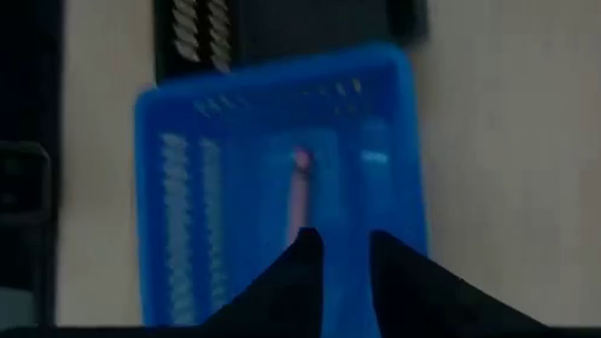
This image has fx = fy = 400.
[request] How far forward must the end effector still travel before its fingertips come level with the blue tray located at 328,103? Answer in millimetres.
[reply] 83
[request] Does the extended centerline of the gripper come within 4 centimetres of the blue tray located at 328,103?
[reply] Yes
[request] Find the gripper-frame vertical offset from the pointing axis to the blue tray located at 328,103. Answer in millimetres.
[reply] up by 23
